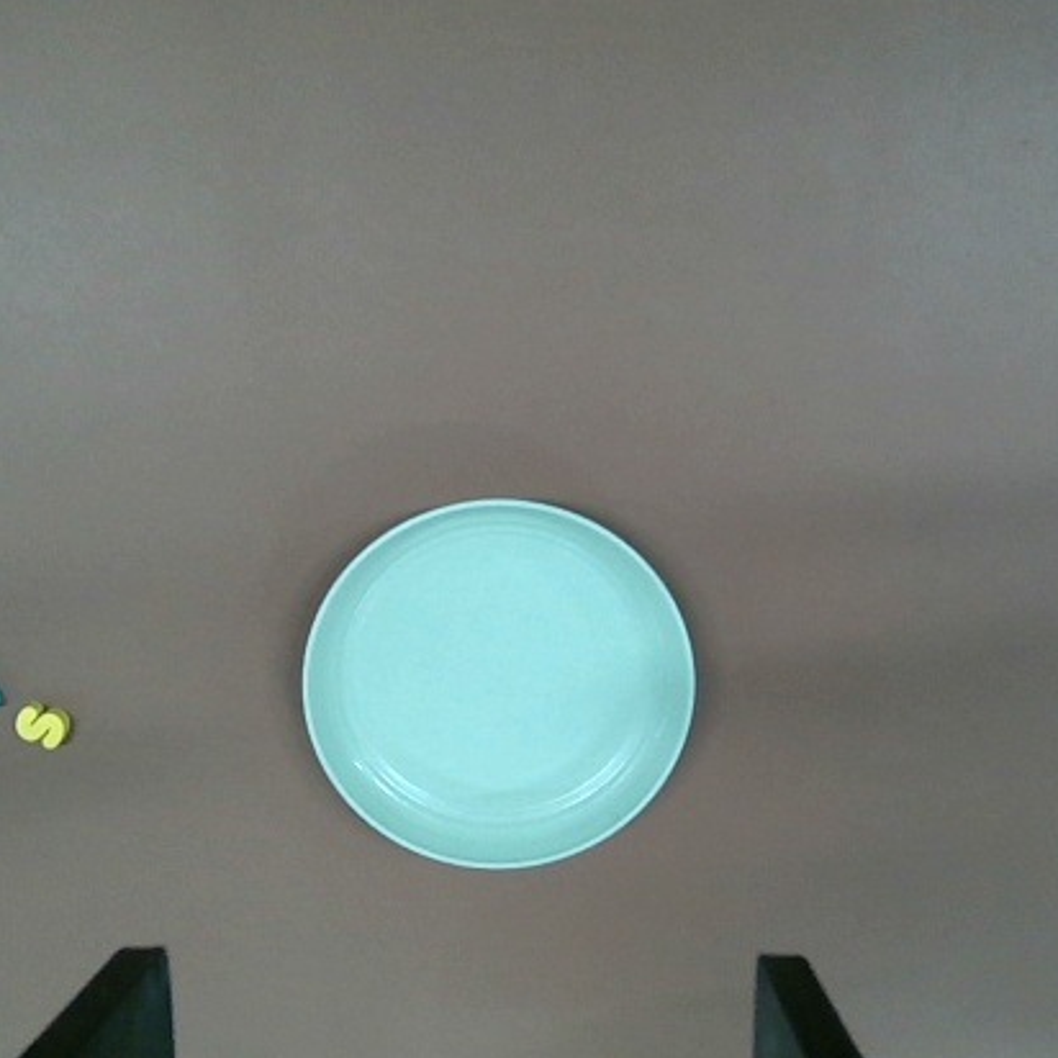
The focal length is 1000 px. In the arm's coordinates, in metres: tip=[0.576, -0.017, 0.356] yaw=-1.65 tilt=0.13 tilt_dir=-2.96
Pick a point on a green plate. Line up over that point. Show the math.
Green plate: pixel (499, 681)
Spot straight below the gripper: (484, 566)
Gap right in the image ≈ 0.006 m
Gap up in the image ≈ -0.063 m
Image right, in the arm's axes = (cos(yaw), sin(yaw)) = (cos(-1.65), sin(-1.65)) = (-0.079, -0.997)
Image up, in the arm's axes = (-sin(yaw), cos(yaw)) = (0.997, -0.079)
Move = gap right * image right + gap up * image up = 0.006 * (-0.079, -0.997) + (-0.063) * (0.997, -0.079) = (-0.063, -0.001) m
New position = tip + move = (0.576, -0.017) + (-0.063, -0.001) = (0.513, -0.018) m
Length of the move = sqrt((-0.063)^2 + (-0.001)^2) = 0.063 m
Already lined up (within 0.02 m)? 0.063 >= 0.02, so no
